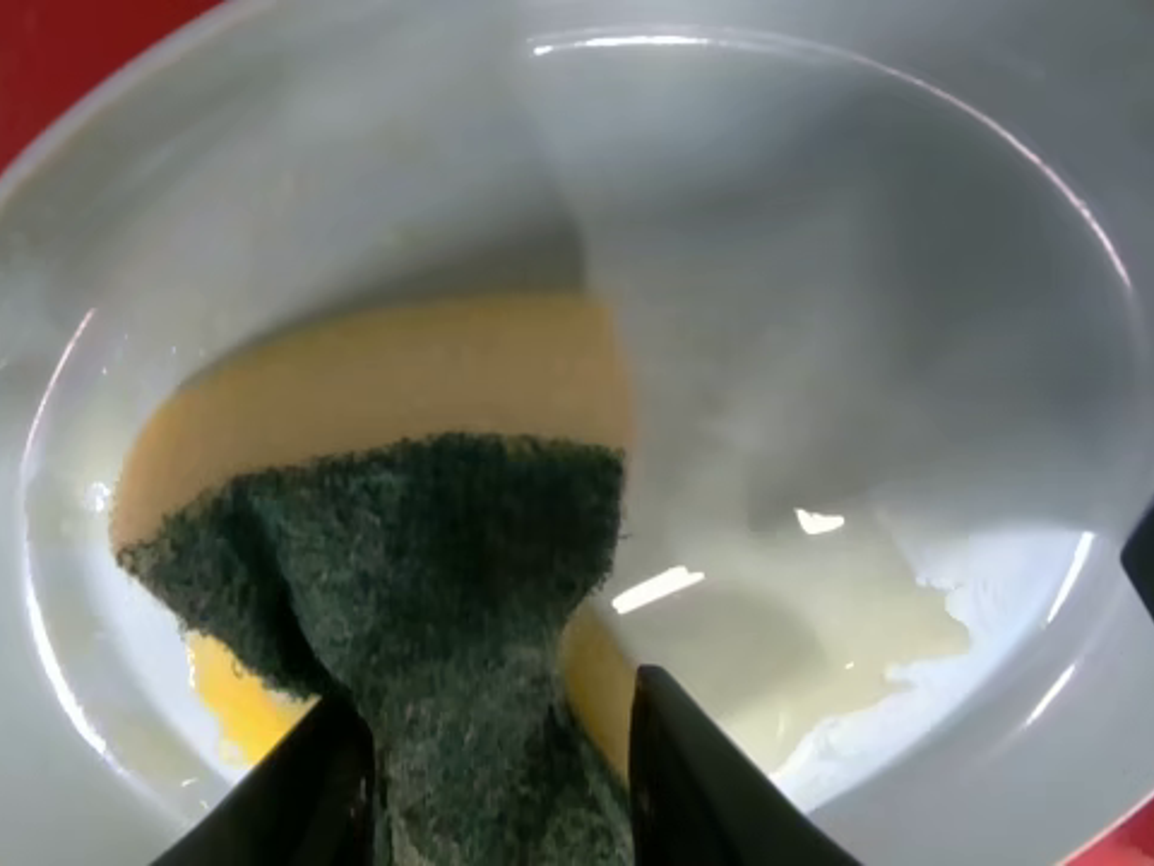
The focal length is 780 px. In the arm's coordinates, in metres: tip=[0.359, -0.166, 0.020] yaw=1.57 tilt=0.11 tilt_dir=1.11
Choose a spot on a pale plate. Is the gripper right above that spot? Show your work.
Pale plate: pixel (909, 205)
Going straight down, the gripper lands at: (502, 711)
Error right in the picture ≈ 0.050 m
Error up in the picture ≈ 0.055 m
Picture right, in the arm's axes = (cos(yaw), sin(yaw)) = (cos(1.57), sin(1.57)) = (0.001, 1.000)
Picture up, in the arm's axes = (-sin(yaw), cos(yaw)) = (-1.000, 0.001)
Move = error right × picture right + error up × picture up = 0.050 × (0.001, 1.000) + 0.055 × (-1.000, 0.001) = (-0.055, 0.050) m
New position = tip + move = (0.359, -0.166) + (-0.055, 0.050) = (0.304, -0.116) m
Length of the move = √((-0.055)² + 0.050²) = 0.074 m
Lined up (within 0.02 m)? 0.074 ≥ 0.02, so no
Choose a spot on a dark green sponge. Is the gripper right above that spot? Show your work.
Dark green sponge: pixel (388, 568)
Going straight down, the gripper lands at: (502, 711)
Error right in the picture ≈ -0.013 m
Error up in the picture ≈ 0.021 m
Picture right, in the arm's axes = (cos(yaw), sin(yaw)) = (cos(1.57), sin(1.57)) = (0.001, 1.000)
Picture up, in the arm's axes = (-sin(yaw), cos(yaw)) = (-1.000, 0.001)
Move = error right × picture right + error up × picture up = -0.013 × (0.001, 1.000) + 0.021 × (-1.000, 0.001) = (-0.021, -0.013) m
New position = tip + move = (0.359, -0.166) + (-0.021, -0.013) = (0.338, -0.179) m
Length of the move = √((-0.021)² + (-0.013)²) = 0.025 m
Lined up (within 0.02 m)? 0.025 ≥ 0.02, so no
